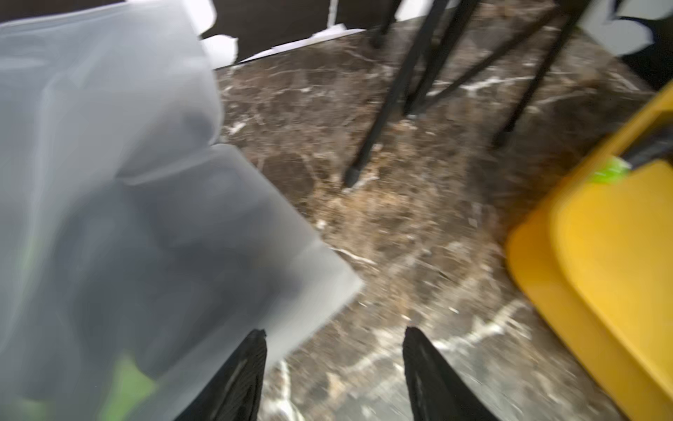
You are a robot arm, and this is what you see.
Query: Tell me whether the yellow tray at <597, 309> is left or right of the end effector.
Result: Right, judging by the image.
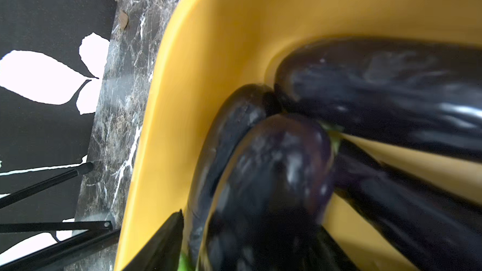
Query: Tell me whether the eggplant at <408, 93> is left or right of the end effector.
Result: Right, judging by the image.
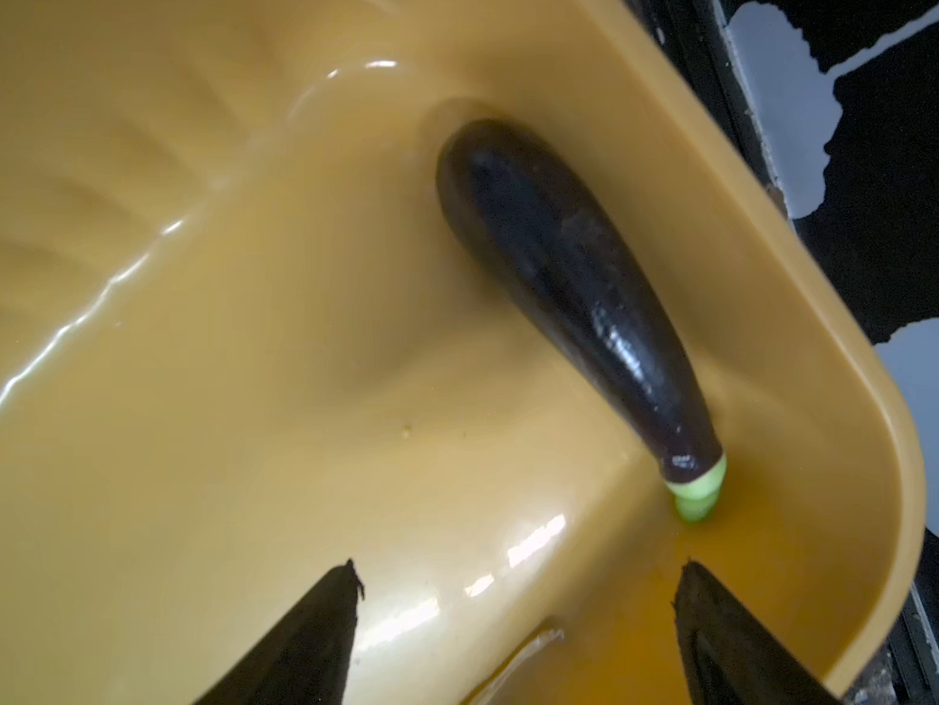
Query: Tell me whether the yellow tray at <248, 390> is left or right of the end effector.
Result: Left, judging by the image.
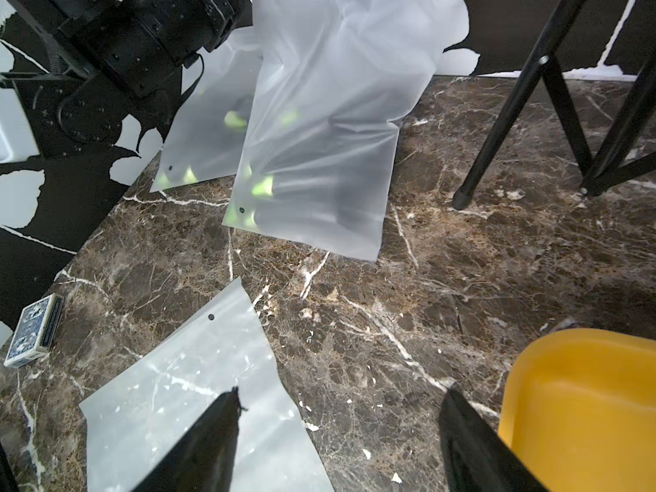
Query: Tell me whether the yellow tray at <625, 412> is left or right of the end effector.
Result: Right, judging by the image.
